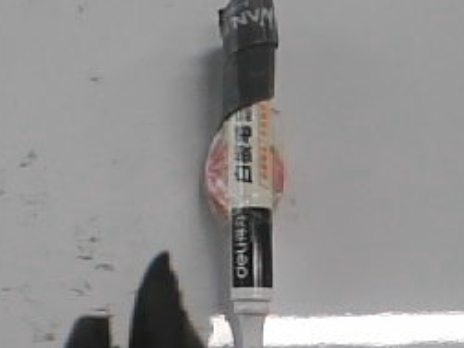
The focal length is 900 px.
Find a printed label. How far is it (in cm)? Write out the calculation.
Location: (245, 186)
Endpoints: (248, 108), (251, 205)
Size in the image = √((251 − 248)² + (205 − 108)²) = 97 px
Actual size ≈ 3.4 cm
Depth = focal length × actual size ÷ size in the image = 900 × 3.4 ÷ 97 = 31.5 cm
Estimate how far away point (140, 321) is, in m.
0.113
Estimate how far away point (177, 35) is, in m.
0.352
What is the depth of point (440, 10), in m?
0.351
